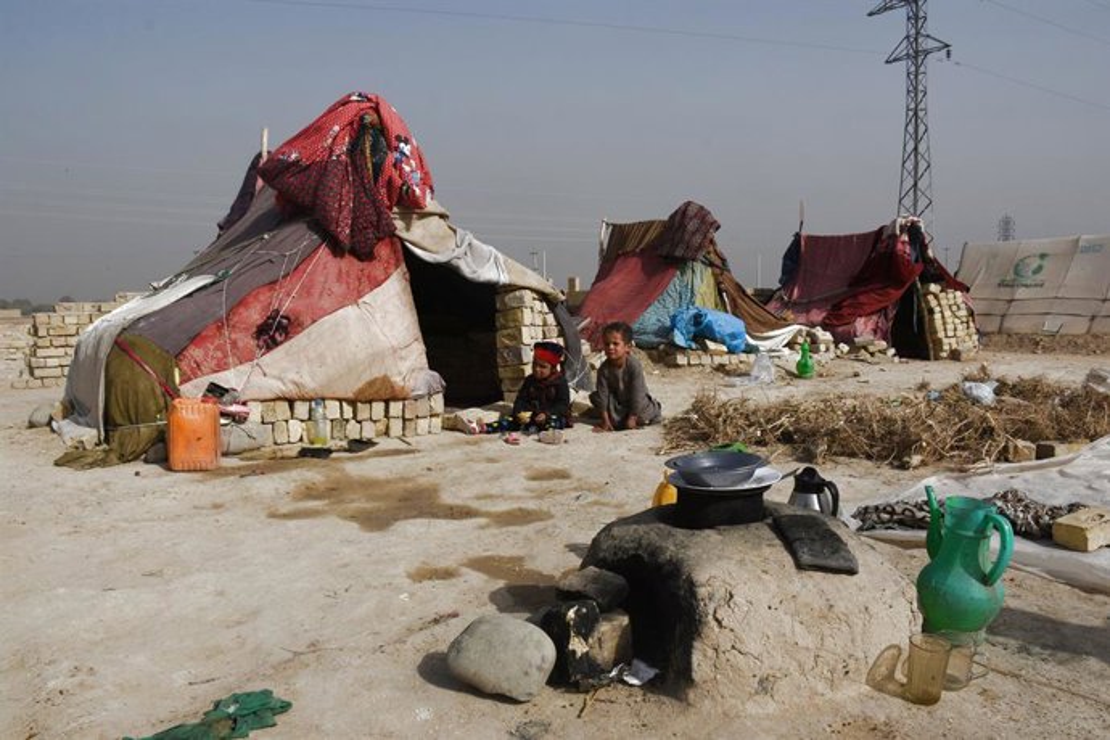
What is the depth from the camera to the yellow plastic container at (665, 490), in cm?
402.7
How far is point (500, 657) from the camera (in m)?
2.64
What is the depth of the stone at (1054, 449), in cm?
537.9
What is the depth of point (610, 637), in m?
2.72
